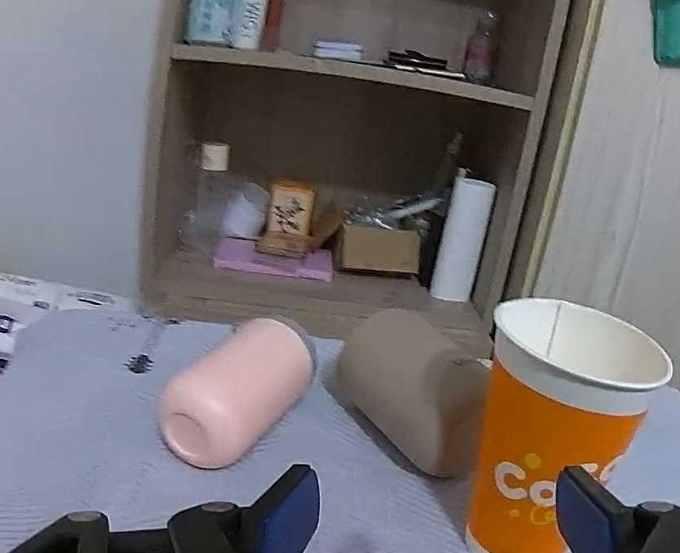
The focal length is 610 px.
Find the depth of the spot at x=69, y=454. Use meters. 0.337
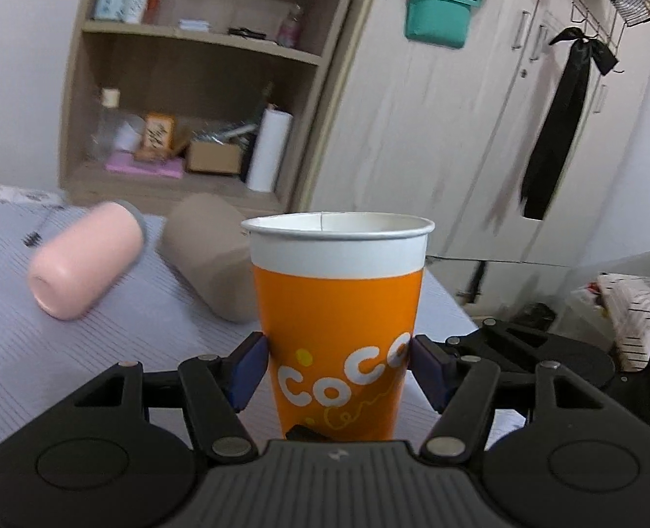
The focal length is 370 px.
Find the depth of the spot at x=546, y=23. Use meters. 0.593
